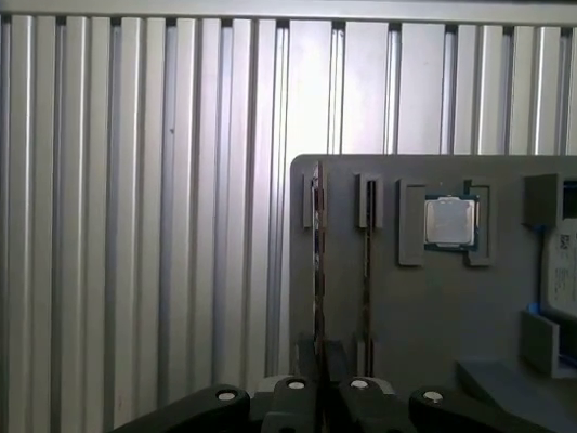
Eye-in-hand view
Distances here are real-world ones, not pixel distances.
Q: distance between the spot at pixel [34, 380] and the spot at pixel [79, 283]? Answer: Estimated: 80 mm.
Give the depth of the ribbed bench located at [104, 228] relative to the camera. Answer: 304 mm from the camera.
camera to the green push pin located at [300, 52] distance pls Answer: I don't see a green push pin.
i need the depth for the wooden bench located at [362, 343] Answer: The camera can't see the wooden bench from here.
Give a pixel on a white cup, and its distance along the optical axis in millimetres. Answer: This image doesn't seem to have a white cup in it.
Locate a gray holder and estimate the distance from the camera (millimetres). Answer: [428, 326], 294 mm
